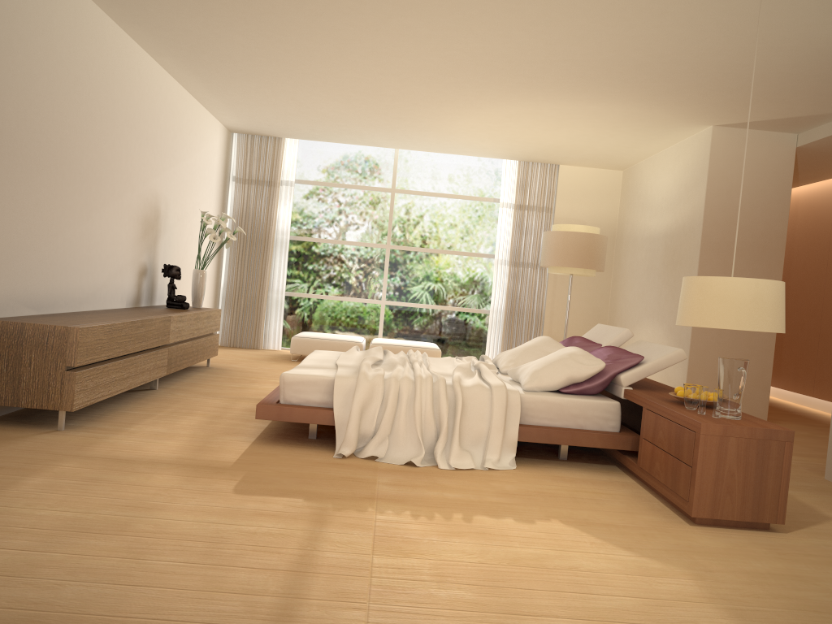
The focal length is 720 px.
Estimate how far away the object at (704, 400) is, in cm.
400.8
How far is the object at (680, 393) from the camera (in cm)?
440.4
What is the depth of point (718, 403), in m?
3.895
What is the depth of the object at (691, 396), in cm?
416.4
